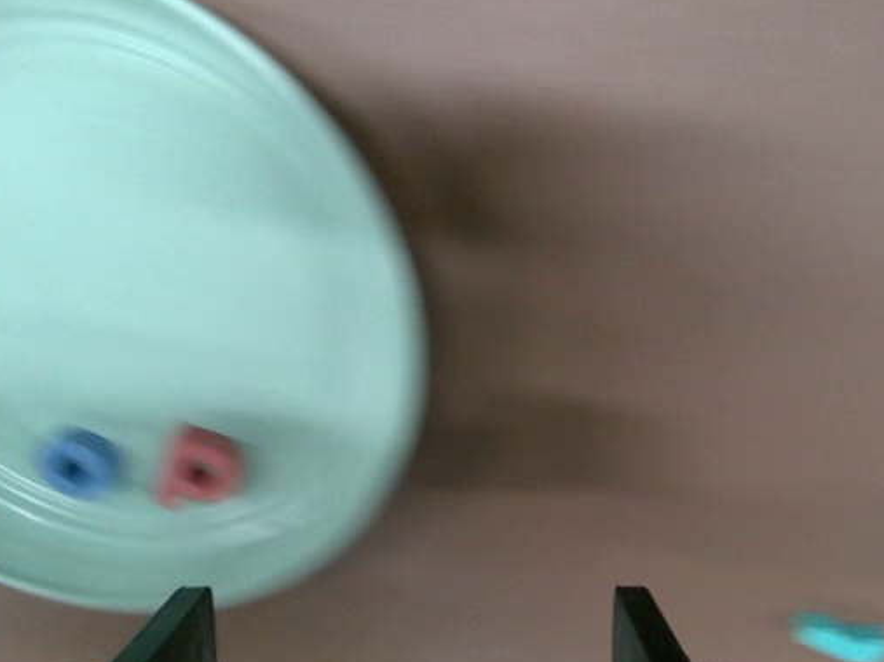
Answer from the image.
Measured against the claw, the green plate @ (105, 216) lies left.
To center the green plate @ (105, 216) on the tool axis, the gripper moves 94 mm left and 97 mm up.
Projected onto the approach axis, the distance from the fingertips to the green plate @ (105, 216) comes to 42 mm.
